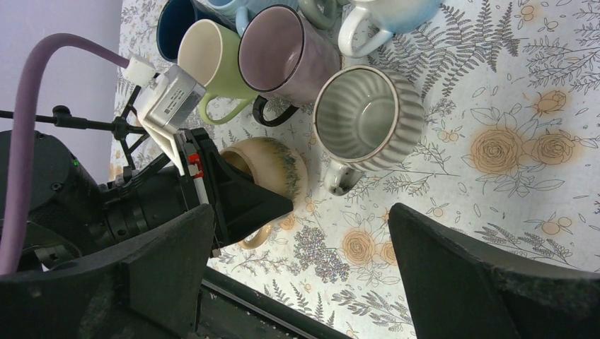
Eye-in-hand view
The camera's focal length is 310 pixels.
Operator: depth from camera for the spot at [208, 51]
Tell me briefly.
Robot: Depth: 0.367 m.
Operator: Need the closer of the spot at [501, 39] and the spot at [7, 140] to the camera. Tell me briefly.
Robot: the spot at [7, 140]
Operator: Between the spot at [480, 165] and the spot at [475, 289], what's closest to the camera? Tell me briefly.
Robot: The spot at [475, 289] is nearer the lens.
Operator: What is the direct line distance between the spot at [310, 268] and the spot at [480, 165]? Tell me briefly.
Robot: About 0.227 m, straight-line.
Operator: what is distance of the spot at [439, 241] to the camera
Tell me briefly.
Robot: The depth is 0.095 m.
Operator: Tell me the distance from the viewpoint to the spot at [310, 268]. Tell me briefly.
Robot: The spot at [310, 268] sits about 0.389 m away.
